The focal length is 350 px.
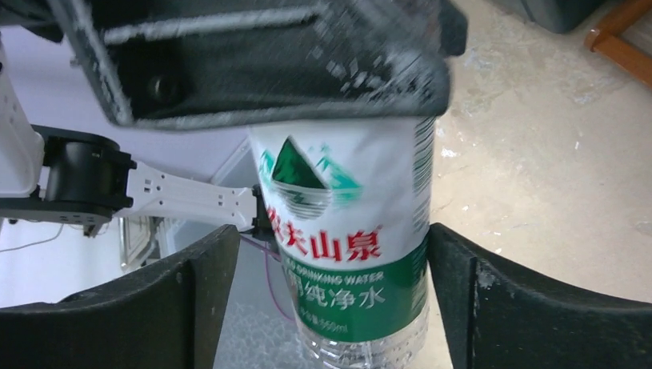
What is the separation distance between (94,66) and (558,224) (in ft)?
1.53

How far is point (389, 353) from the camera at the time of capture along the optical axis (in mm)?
134

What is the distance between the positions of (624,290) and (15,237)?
2.34 m

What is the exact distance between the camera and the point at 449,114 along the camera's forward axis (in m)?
0.52

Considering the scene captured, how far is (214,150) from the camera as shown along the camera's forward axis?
2.848 ft

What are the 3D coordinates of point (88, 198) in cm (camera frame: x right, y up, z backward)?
(-25.7, -1.5, -37.6)

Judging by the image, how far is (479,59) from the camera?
504 millimetres

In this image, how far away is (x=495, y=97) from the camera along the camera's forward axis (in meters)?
0.48

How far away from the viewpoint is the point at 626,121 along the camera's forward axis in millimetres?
375

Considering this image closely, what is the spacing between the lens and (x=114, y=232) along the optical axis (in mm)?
1553

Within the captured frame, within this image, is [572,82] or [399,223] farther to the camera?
[572,82]

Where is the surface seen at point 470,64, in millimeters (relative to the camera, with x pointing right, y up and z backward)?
(216, 180, -514)

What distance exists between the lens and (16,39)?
0.55 m

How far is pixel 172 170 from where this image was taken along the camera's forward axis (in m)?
0.87

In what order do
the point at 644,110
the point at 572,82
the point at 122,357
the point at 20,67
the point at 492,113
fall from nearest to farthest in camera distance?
the point at 122,357 → the point at 644,110 → the point at 572,82 → the point at 492,113 → the point at 20,67

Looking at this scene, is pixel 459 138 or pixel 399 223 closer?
pixel 399 223

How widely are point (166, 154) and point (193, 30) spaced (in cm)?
82.5

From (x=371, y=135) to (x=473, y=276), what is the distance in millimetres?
51

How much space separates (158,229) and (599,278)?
3.628 feet

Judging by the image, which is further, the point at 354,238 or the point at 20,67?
the point at 20,67

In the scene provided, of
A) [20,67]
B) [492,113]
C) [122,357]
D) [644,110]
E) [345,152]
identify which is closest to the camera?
[122,357]

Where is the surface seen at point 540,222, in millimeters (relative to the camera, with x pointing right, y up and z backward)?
(263, -46, -413)

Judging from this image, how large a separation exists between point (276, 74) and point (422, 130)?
43mm
